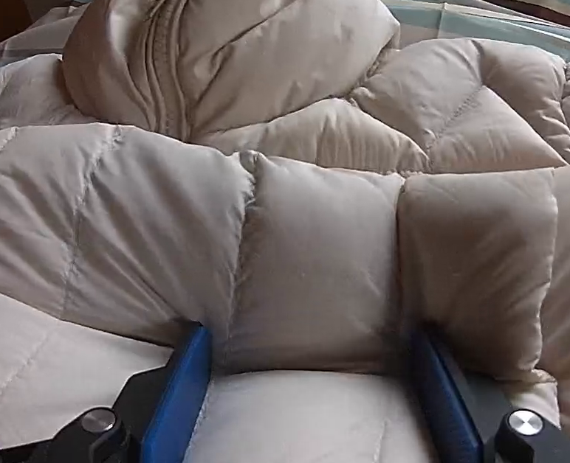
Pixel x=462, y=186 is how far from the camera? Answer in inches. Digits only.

3.8

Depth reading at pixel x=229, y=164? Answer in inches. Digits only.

4.5

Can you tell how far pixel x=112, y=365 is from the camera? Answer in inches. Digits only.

3.8

